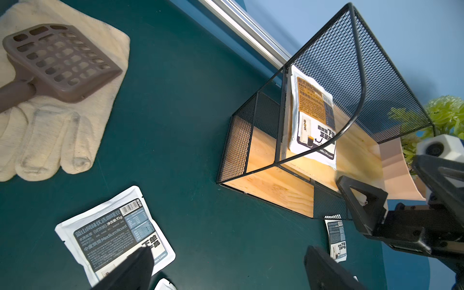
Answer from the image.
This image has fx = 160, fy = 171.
Prompt: Seen through the back of a slide of this image, which side holds the grey-blue bag @ column 112, row 233, left or right?
Response: Right.

Prompt: Suppose the grey-blue bag @ column 112, row 233 gets flicked horizontally so it crosses the whole picture before leaving. Does it go right or left?
Response: Right.

